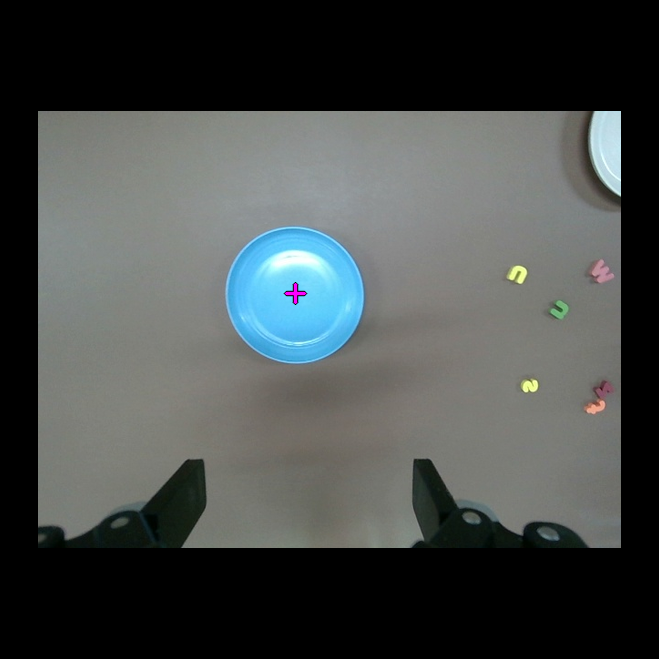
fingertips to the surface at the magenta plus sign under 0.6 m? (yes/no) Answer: yes
